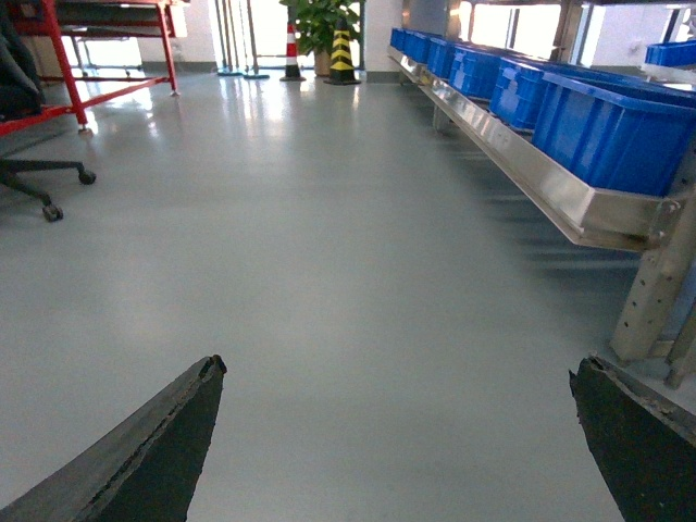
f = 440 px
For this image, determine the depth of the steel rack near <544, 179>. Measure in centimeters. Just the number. 93.8
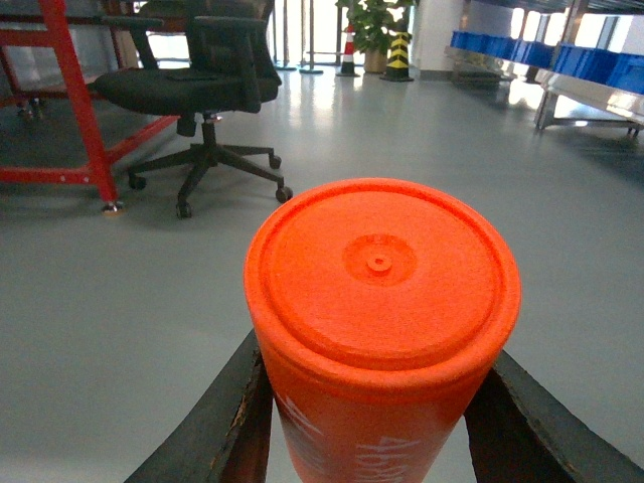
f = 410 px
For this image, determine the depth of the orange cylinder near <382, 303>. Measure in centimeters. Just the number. 6.4
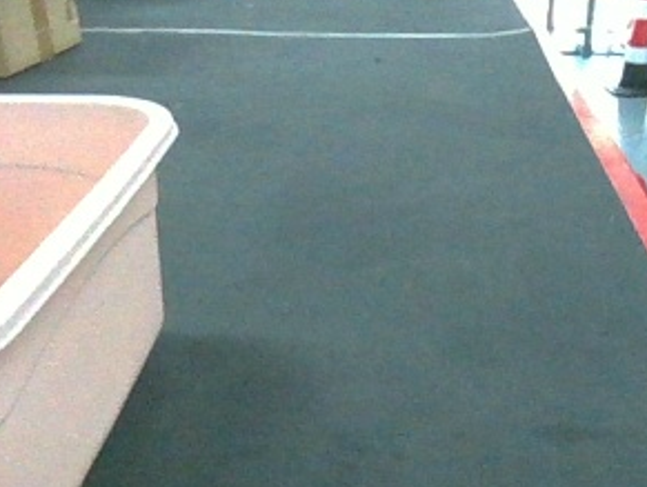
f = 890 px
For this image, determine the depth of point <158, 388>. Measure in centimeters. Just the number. 54.2
